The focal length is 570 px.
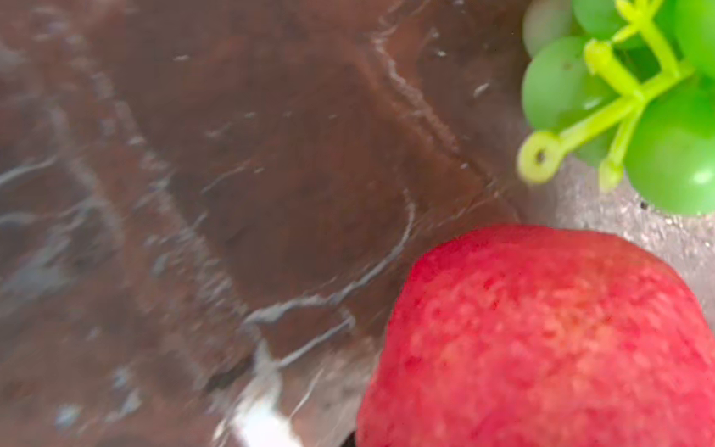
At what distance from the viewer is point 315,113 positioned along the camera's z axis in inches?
5.14

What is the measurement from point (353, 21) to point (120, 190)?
0.190 ft

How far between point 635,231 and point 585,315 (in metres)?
0.075

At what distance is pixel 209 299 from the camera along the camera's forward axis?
144 mm

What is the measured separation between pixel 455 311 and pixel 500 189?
0.205 ft

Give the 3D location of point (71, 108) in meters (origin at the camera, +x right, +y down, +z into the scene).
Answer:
(-0.054, -0.023, 0.134)

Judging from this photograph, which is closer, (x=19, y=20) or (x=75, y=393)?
(x=19, y=20)

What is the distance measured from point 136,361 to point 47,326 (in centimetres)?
1.8

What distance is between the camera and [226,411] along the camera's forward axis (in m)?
0.151

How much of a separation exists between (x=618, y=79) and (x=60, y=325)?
0.411ft

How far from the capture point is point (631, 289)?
0.072 m

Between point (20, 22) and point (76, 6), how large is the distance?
0.010 metres

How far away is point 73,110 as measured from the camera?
134 millimetres

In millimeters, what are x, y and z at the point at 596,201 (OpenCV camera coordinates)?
(58, -4, 131)

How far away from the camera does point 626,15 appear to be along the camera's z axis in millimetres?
73

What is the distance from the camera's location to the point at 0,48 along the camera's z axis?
0.434 ft

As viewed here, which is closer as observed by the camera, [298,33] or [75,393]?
[298,33]

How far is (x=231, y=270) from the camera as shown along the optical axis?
0.142m

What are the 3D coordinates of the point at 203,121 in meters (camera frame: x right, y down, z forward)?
(-0.030, -0.021, 0.133)

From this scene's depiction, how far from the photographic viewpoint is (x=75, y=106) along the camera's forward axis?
0.440ft
